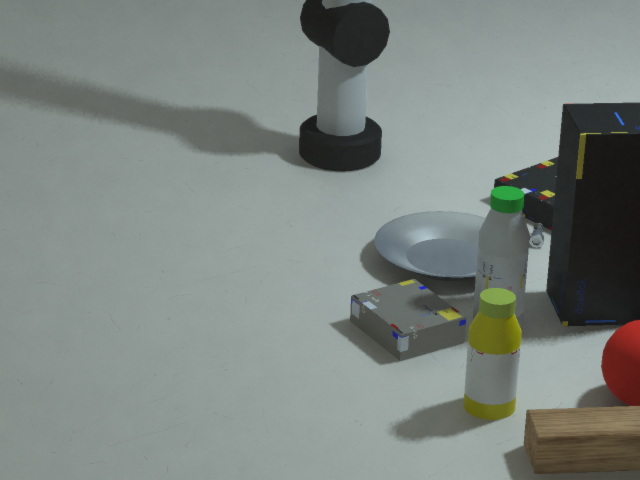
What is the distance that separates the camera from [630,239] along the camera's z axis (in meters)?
1.815

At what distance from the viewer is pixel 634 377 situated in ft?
5.518

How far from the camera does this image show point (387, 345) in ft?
5.886

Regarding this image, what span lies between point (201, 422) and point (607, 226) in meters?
0.415

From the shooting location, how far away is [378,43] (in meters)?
2.099

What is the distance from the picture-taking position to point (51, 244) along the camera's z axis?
1.969m

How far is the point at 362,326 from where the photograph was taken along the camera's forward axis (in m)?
1.826

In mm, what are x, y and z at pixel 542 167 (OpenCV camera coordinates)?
(234, -76, 2102)

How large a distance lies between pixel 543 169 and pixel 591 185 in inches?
12.32

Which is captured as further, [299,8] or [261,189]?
[299,8]

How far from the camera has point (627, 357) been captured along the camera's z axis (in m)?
1.685

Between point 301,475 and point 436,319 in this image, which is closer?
point 301,475

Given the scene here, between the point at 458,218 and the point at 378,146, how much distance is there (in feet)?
0.599

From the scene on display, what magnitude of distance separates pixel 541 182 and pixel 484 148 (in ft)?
0.512

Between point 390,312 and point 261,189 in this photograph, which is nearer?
point 390,312

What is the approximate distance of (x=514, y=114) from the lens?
2301 mm

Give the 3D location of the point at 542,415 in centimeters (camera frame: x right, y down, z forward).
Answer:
(18.2, 14.4, 163.8)
